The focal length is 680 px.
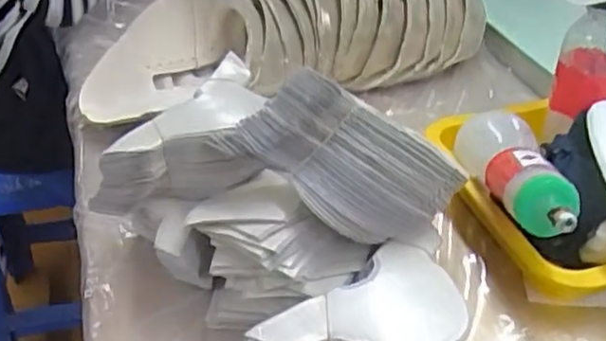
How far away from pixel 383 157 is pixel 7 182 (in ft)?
3.012

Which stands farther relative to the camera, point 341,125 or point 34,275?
point 34,275

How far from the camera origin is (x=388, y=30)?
2.640ft

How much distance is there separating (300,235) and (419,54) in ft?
1.357

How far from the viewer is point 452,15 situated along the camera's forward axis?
84.3 cm

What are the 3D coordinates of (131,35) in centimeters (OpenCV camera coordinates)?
(-20.5, -15.7, 82.7)

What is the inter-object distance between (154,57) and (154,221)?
29.1cm

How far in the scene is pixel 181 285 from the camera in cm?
56.8

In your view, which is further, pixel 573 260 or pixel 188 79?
pixel 188 79

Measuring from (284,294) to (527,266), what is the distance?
20.1 cm

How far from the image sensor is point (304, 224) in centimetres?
49.5

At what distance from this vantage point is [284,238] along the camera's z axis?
0.478 m

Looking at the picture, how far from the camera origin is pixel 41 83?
1072mm

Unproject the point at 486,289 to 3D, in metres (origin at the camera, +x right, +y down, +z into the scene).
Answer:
(0.147, 0.097, 0.547)

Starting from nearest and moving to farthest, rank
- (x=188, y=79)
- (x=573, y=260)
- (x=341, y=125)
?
(x=341, y=125) < (x=573, y=260) < (x=188, y=79)

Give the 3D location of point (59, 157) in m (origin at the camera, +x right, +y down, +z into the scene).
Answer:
(-0.410, -0.019, 1.138)

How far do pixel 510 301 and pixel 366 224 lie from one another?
155 mm

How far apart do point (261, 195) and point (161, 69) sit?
0.346m

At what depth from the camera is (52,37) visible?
3.356 ft

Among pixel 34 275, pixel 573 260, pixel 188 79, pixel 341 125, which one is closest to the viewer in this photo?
pixel 341 125

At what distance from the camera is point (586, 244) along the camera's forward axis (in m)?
0.542

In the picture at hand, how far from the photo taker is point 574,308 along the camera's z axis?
54.0 centimetres
